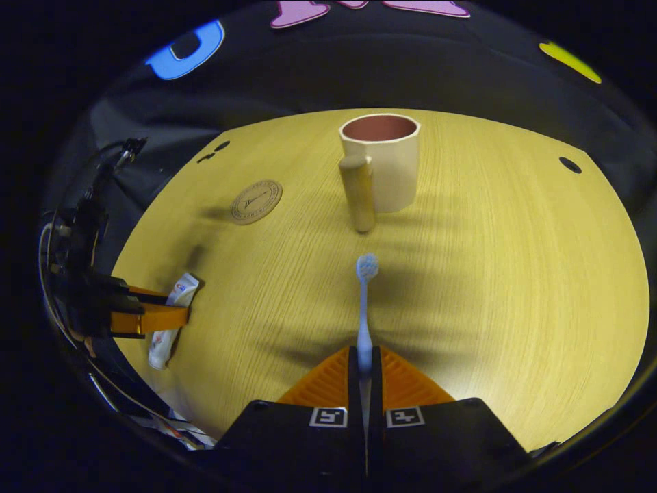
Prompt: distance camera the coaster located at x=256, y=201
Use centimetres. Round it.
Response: Roughly 31cm.

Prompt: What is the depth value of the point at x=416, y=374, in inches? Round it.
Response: Roughly 4in.

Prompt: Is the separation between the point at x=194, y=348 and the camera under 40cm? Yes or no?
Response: Yes.

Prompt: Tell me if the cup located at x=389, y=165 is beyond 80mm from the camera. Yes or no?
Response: Yes.

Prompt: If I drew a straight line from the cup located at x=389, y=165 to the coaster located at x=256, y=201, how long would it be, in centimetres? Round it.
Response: Roughly 21cm.

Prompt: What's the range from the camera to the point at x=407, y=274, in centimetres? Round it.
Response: Roughly 19cm.

